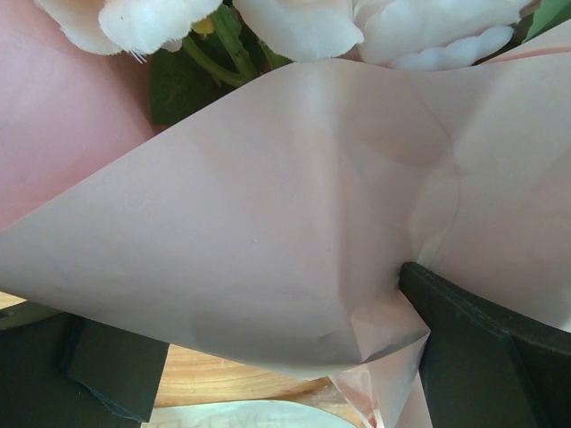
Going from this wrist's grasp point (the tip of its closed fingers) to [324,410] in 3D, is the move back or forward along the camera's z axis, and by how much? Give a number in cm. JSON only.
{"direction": "forward", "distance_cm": 6.4}

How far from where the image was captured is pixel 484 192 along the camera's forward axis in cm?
12.2

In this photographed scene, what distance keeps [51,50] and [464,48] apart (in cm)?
11.6

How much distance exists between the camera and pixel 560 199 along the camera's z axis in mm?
121

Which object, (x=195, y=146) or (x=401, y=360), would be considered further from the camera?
(x=401, y=360)

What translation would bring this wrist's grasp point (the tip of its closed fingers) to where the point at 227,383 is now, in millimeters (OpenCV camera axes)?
(-30, 67, 47)

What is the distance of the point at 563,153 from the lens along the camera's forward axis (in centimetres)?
11.9

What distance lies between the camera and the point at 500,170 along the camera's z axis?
0.12m

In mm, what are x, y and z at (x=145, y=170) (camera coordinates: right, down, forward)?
(-33, -10, 93)

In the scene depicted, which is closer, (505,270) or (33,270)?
(33,270)

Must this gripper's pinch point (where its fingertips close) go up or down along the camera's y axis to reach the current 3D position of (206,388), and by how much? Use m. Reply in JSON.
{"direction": "down", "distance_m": 0.070}

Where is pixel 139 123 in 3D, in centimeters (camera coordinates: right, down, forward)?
(-4.3, -2.7, 11.3)

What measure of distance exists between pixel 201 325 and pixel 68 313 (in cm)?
3.1

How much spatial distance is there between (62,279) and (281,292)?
5.2 centimetres

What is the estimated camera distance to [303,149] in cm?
10.5

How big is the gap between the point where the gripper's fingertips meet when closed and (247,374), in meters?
0.08

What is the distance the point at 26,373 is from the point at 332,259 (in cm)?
7.1

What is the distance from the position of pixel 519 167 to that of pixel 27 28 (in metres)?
0.15

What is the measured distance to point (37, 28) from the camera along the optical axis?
0.10m

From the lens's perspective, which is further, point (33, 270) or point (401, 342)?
point (401, 342)

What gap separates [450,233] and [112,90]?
0.11m

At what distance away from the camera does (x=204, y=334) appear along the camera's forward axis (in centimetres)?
9.9

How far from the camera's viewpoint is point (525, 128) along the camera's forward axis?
118 mm

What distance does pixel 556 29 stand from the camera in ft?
0.37

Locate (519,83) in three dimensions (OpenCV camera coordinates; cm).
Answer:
(7.1, -4.0, 11.6)
